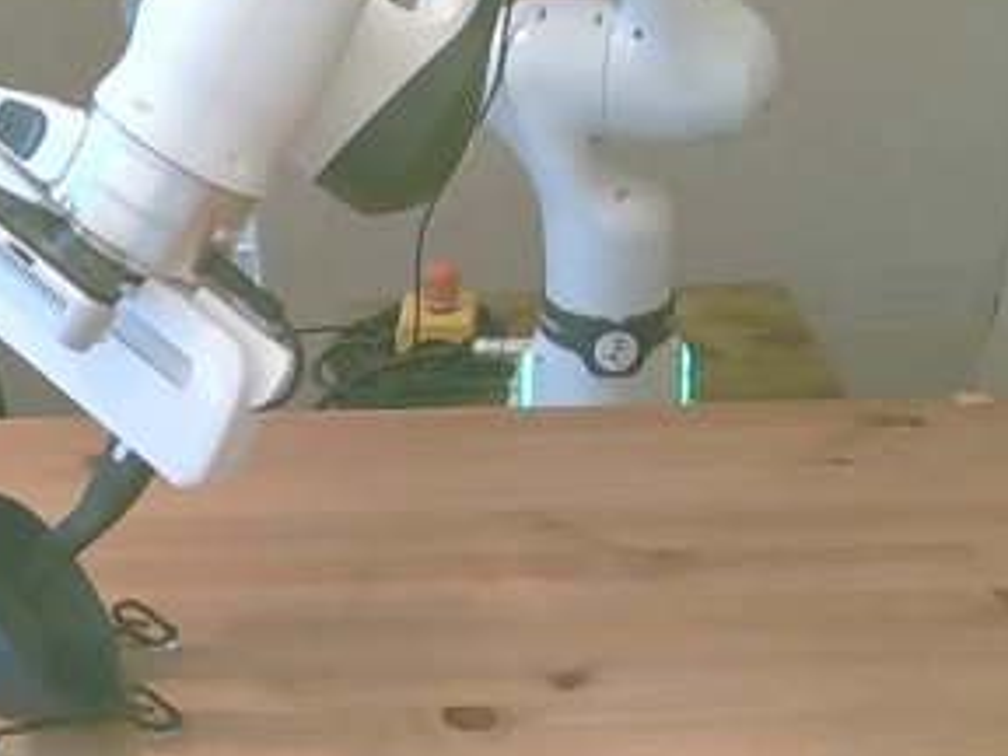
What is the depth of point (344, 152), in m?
0.670
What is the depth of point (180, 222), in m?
0.595
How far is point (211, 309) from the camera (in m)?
0.611
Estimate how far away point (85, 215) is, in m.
0.595
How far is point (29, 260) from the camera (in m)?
0.640
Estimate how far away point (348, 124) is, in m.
0.661
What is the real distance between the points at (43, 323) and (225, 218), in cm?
10.5
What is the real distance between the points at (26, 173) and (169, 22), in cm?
10.6
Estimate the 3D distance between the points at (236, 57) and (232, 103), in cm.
1.9
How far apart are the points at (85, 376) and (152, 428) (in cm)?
4.3
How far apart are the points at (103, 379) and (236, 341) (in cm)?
7.2
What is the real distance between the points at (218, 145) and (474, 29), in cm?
18.0
